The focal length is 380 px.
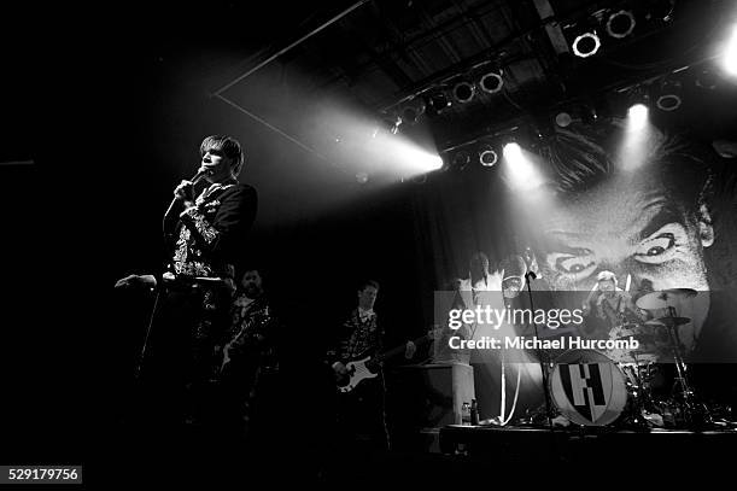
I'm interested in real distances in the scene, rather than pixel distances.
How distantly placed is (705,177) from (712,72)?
1.38m

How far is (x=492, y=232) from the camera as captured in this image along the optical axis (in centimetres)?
671

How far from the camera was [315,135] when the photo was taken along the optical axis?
6554 millimetres

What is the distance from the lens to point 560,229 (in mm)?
6237

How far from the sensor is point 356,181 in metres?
7.66

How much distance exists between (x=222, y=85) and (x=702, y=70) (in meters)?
6.27

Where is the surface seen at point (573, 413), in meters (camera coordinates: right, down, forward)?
(1.95, 1.60, 3.67)

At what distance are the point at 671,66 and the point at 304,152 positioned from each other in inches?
214

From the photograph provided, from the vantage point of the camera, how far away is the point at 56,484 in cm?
148

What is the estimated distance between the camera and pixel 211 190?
2.47 meters

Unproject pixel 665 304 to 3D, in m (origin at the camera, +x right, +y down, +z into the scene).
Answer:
(3.57, 0.71, 4.64)

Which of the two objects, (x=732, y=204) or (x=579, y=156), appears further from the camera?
(x=579, y=156)

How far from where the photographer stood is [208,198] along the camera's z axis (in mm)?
2417

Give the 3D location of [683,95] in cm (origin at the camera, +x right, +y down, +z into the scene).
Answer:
(442, -210, 541)

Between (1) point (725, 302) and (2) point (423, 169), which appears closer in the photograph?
(1) point (725, 302)

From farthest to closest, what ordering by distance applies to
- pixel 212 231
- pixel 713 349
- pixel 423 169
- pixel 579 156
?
pixel 423 169 > pixel 579 156 > pixel 713 349 > pixel 212 231

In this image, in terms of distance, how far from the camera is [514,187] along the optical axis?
269 inches

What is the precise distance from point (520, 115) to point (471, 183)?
1.45 meters

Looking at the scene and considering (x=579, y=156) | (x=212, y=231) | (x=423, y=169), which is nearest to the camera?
(x=212, y=231)

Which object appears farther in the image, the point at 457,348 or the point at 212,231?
the point at 457,348

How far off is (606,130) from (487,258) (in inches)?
109

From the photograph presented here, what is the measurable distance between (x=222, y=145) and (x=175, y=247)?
31.3 inches

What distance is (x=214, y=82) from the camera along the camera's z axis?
185 inches
